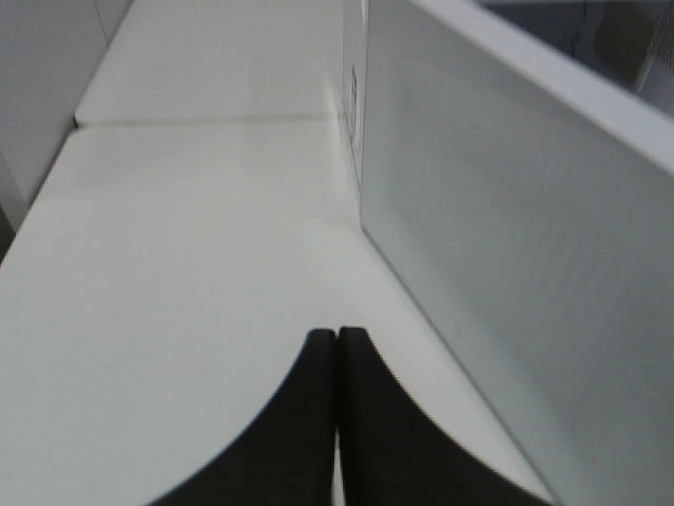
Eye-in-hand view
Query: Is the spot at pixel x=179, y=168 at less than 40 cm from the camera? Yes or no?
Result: no
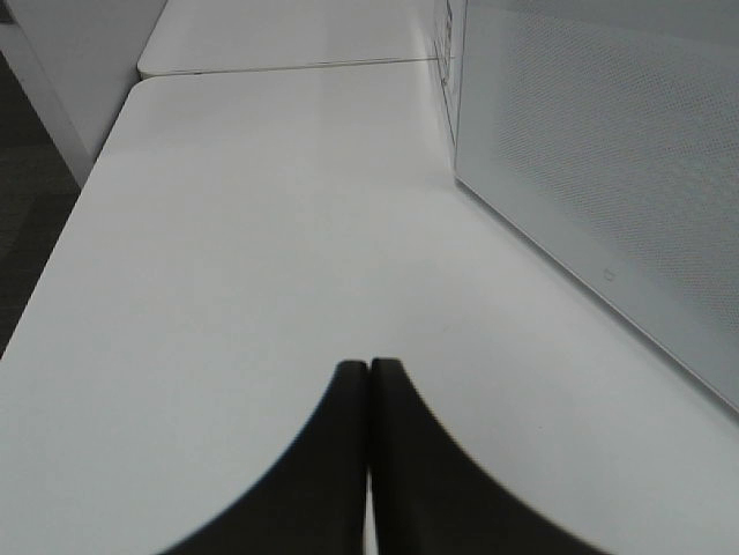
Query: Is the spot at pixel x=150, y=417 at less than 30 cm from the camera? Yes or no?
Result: no
